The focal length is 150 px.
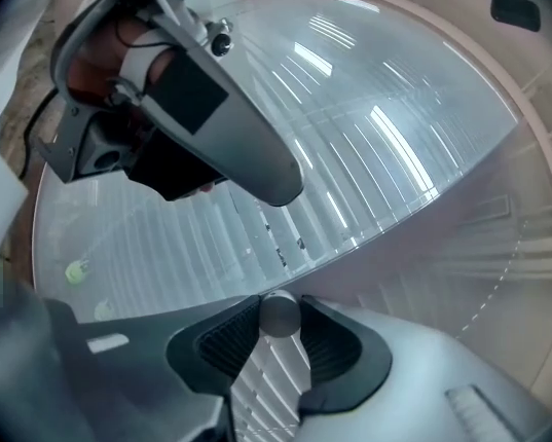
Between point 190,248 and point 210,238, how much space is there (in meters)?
0.029

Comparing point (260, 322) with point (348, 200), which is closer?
point (260, 322)

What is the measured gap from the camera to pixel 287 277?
14.9 centimetres

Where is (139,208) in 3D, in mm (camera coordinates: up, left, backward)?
(19, 205, -190)

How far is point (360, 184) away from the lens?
0.146 metres

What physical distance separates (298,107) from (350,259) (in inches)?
7.45

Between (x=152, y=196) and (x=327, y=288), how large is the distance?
0.248m

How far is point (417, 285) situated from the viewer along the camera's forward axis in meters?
0.114

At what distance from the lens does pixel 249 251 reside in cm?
15.8

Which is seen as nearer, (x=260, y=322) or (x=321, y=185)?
(x=260, y=322)

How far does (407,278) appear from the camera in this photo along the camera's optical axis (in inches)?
4.54

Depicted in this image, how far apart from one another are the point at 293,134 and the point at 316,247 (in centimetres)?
12.9

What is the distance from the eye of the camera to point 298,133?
0.165 metres

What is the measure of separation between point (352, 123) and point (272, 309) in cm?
21.2

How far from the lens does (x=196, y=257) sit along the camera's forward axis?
0.165 metres

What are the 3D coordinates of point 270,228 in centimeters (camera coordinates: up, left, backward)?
(-0.8, 0.5, -15.6)

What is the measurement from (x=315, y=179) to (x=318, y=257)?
0.257ft

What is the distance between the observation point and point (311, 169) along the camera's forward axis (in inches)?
6.11

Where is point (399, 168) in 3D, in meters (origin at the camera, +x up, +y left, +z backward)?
(0.061, -0.141, -0.144)

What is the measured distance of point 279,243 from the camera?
0.502 feet
